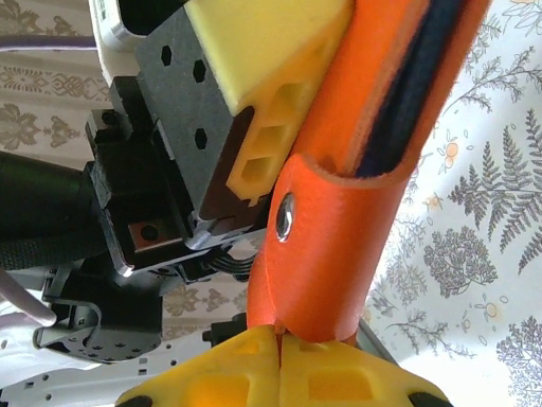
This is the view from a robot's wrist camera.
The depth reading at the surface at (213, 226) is 12cm.
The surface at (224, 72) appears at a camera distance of 8cm.
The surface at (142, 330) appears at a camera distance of 24cm.
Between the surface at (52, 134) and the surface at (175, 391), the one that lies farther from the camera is the surface at (52, 134).
